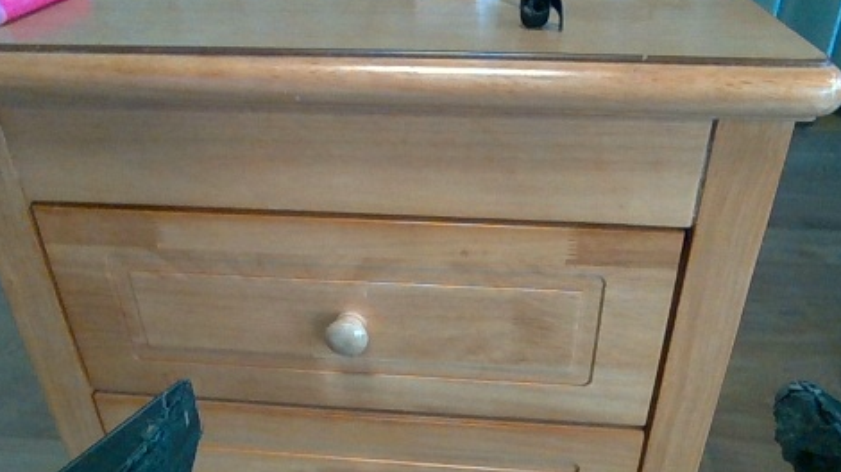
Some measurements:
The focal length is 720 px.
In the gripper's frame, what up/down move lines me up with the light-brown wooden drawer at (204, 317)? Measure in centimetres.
19.6 cm down

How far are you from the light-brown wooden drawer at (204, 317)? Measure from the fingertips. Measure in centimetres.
37.5 cm

